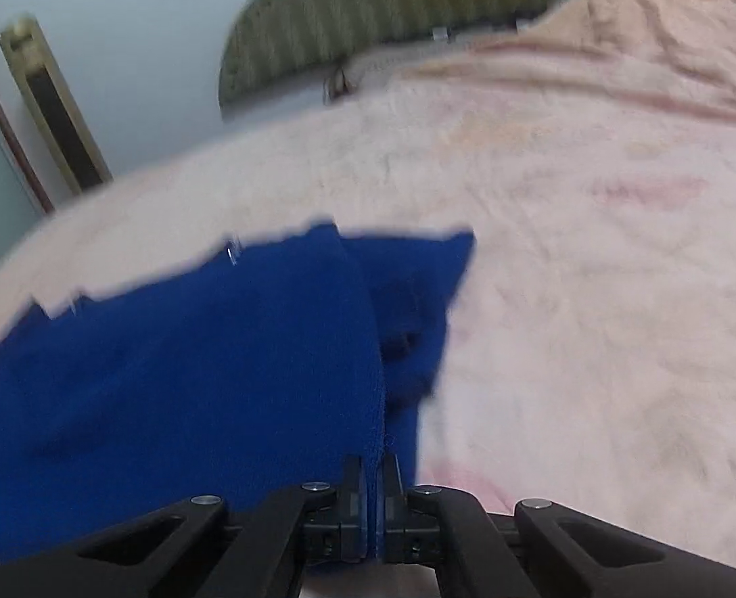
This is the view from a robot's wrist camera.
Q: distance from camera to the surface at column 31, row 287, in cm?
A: 54.4 cm.
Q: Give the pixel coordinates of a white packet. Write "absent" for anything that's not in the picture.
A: absent
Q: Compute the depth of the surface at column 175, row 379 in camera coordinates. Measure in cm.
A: 25.3 cm.
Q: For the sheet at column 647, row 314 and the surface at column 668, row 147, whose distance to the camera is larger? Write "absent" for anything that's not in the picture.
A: The surface at column 668, row 147.
